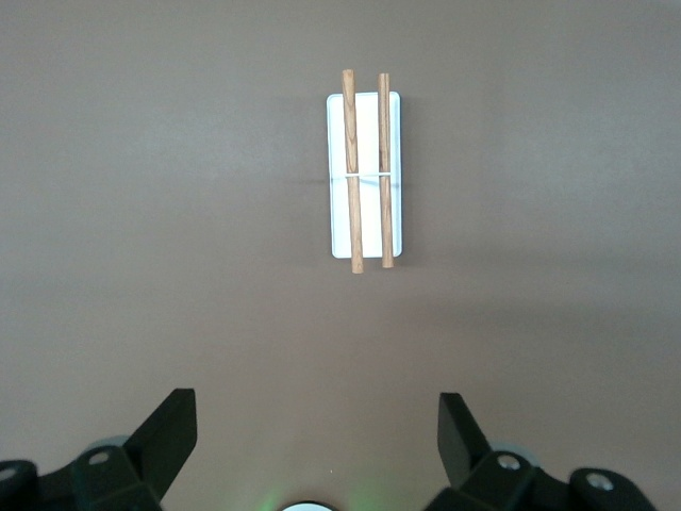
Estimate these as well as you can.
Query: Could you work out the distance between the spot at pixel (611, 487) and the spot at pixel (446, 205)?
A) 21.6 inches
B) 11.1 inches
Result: A)
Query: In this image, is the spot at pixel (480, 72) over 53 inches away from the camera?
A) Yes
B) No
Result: B)
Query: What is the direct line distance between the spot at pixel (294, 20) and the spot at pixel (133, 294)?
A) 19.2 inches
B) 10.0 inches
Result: A)
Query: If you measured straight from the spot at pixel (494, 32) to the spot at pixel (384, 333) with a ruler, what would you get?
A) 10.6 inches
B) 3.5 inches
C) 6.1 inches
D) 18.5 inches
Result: D)
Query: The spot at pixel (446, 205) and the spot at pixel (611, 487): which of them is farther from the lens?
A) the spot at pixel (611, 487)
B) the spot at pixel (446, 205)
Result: B)
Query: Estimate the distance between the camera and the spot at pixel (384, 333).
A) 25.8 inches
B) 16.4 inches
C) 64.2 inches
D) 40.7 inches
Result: A)
